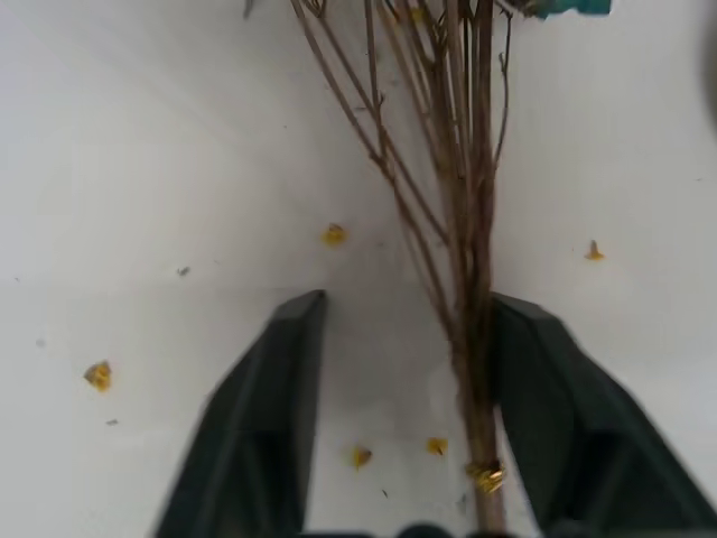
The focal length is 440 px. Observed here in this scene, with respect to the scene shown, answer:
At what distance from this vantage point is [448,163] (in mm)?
94

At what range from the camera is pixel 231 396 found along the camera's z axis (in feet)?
0.23

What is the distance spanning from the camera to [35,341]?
0.11m

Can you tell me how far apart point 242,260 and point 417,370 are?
0.05 m

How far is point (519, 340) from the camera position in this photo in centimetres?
8.2

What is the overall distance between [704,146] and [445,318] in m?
0.08

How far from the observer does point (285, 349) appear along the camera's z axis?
0.253ft

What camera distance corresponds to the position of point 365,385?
0.366 ft

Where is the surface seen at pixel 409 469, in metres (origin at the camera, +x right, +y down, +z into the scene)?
(0.013, 0.050, 0.112)

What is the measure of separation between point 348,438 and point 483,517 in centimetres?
3.8

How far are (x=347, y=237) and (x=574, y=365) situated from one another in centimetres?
6.0

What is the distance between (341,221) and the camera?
4.41 inches

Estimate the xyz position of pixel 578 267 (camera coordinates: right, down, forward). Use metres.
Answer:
(0.058, -0.001, 0.115)

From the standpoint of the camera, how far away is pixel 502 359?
9.2 cm

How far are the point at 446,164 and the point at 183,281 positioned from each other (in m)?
0.07

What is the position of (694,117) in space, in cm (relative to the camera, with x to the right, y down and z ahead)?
(8.5, -3.9, 10.9)

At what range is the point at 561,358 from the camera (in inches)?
2.87

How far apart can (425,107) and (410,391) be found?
0.07 metres
